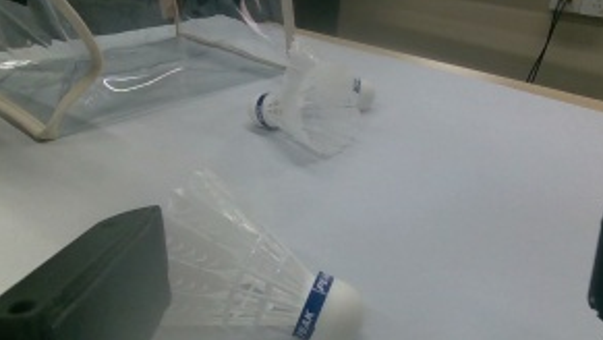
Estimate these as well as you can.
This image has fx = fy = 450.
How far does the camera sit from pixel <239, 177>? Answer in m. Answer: 0.285 m.
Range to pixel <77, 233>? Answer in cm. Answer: 23.5 cm.
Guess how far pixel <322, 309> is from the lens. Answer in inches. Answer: 6.3 in.
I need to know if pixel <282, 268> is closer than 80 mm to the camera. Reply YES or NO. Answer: NO.
